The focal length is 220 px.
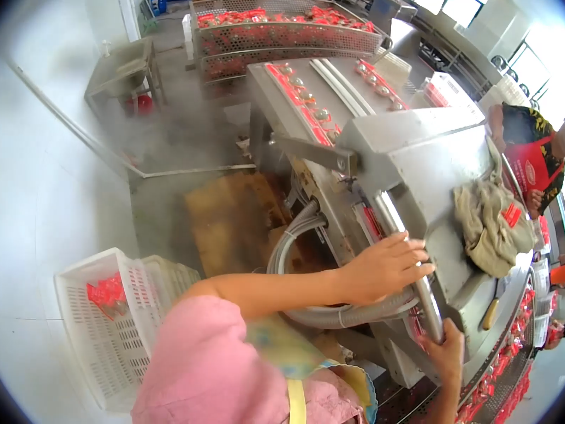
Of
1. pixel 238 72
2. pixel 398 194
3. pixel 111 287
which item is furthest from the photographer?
pixel 238 72

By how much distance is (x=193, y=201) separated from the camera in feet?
4.26

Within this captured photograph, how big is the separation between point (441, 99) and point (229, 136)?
1.60 metres

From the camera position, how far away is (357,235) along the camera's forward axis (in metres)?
0.60

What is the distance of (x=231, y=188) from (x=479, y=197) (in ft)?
4.17

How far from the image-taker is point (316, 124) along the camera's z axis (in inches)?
26.35

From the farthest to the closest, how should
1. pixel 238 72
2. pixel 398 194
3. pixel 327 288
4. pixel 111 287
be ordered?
pixel 238 72 → pixel 111 287 → pixel 398 194 → pixel 327 288

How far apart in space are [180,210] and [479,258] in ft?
4.75

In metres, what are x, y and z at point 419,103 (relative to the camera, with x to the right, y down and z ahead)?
(0.961, -0.758, 1.167)

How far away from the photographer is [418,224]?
0.33 metres

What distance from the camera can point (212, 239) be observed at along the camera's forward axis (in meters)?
1.27

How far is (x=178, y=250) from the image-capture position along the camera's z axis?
1263 millimetres

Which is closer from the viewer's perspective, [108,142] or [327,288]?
[327,288]

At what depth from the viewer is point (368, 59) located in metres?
1.10

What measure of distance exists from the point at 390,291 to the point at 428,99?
5.260 ft

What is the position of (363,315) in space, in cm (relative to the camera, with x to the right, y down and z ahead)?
(14.6, 19.0, 34.6)

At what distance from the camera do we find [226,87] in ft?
3.37

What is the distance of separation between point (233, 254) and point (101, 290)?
0.82 meters

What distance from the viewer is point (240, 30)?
27.85 inches

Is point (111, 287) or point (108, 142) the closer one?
point (111, 287)

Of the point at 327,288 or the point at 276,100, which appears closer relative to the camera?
the point at 327,288

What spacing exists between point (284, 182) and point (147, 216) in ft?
3.05

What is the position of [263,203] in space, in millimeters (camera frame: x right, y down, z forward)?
(-122, -53, 1404)
